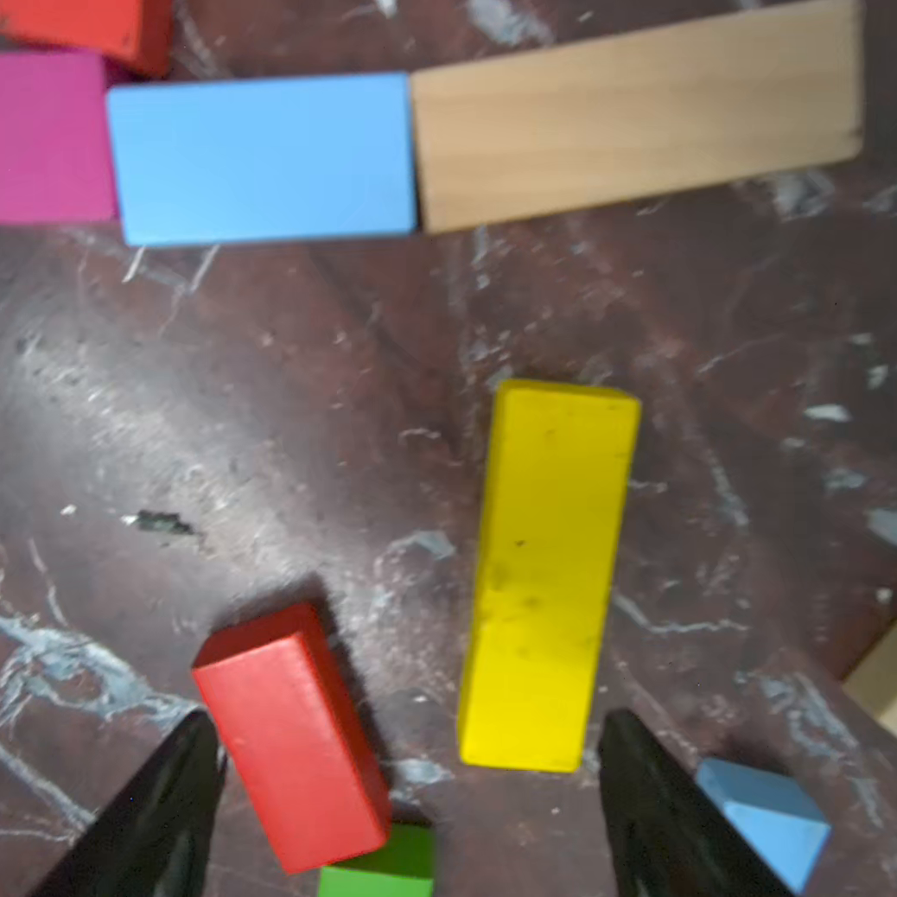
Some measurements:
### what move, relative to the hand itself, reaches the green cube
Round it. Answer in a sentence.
My fingers reach the green cube once I move 1 centimeter left, 9 centimeters down and 2 centimeters forward.

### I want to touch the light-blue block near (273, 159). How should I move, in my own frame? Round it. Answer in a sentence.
The hand-frame displacement from the fingertips to the light-blue block near (273, 159) is 3 centimeters left, 8 centimeters up and 6 centimeters forward.

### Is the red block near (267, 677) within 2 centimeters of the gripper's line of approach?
No.

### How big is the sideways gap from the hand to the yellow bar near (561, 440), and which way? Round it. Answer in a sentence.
The lateral shift required before the jaws line up with the yellow bar near (561, 440) is 3 centimeters right.

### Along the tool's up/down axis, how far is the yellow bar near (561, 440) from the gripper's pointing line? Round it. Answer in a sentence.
In the tool frame, the up-or-down offset from the tool line to the yellow bar near (561, 440) is 2 centimeters up.

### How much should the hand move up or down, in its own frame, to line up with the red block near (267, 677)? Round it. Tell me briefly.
Go 3 centimeters down.

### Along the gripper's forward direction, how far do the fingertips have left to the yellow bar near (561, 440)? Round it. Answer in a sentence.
The fingertips would draw even with the yellow bar near (561, 440) after a forward move of 5 centimeters.

